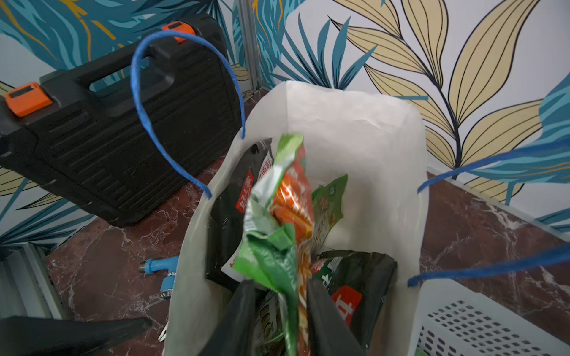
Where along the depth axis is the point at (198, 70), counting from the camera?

37.4 centimetres

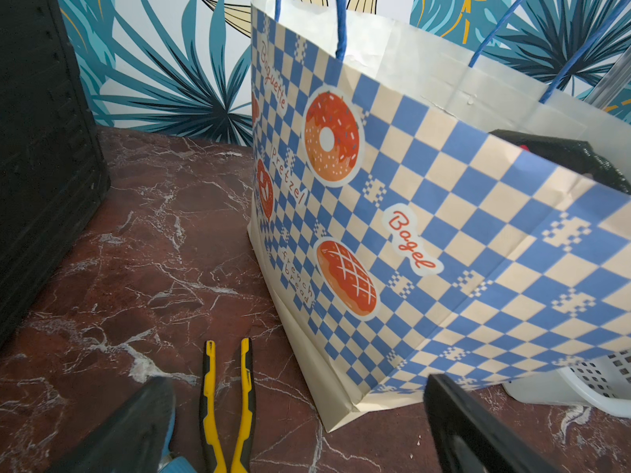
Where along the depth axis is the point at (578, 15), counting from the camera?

58.9 centimetres

